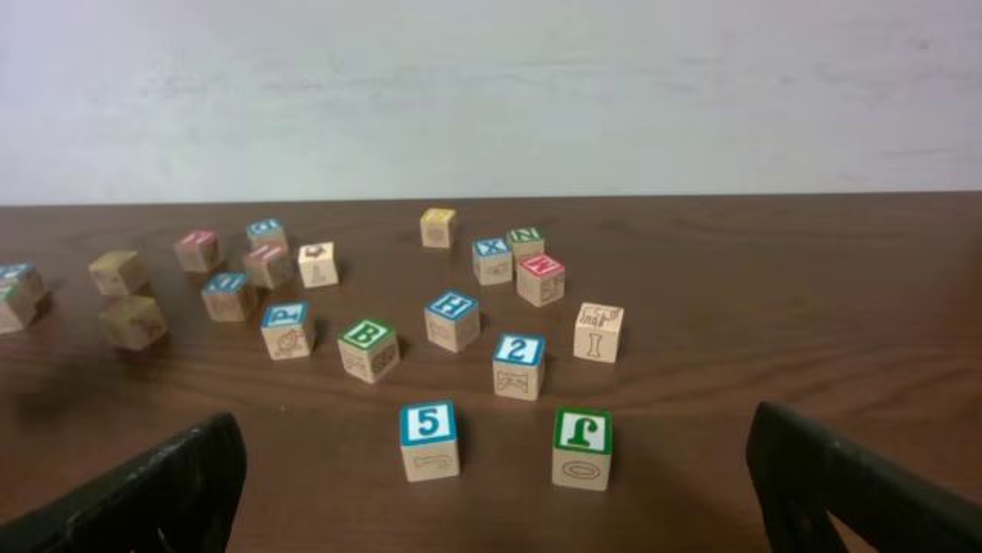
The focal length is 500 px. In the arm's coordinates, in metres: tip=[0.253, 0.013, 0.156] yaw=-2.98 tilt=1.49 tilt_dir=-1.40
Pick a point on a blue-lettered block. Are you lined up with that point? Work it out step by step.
Blue-lettered block: pixel (287, 321)
Where the gripper would land, going straight down: below the image
Gap right in the image ≈ -0.154 m
Gap up in the image ≈ 0.230 m
Image right, in the arm's axes = (cos(yaw), sin(yaw)) = (cos(-2.98), sin(-2.98)) = (-0.987, -0.161)
Image up, in the arm's axes = (-sin(yaw), cos(yaw)) = (0.161, -0.987)
Move = gap right × image right + gap up × image up = -0.154 × (-0.987, -0.161) + 0.230 × (0.161, -0.987) = (0.189, -0.202) m
Target = tip + move = (0.253, 0.013) + (0.189, -0.202) = (0.442, -0.189) m
Distance to move = √(0.189² + (-0.202)²) = 0.277 m
Lined up (within 0.02 m)? 0.277 ≥ 0.02, so no
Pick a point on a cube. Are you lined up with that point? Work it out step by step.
Cube: pixel (451, 315)
Where the gripper would land, going straight down: below the image
Gap right in the image ≈ -0.035 m
Gap up in the image ≈ 0.233 m
Image right, in the arm's axes = (cos(yaw), sin(yaw)) = (cos(-2.98), sin(-2.98)) = (-0.987, -0.161)
Image up, in the arm's axes = (-sin(yaw), cos(yaw)) = (0.161, -0.987)
Move = gap right × image right + gap up × image up = -0.035 × (-0.987, -0.161) + 0.233 × (0.161, -0.987) = (0.072, -0.224) m
Target = tip + move = (0.253, 0.013) + (0.072, -0.224) = (0.325, -0.211) m
Distance to move = √(0.072² + (-0.224)²) = 0.235 m
Lined up (within 0.02 m)? 0.235 ≥ 0.02, so no
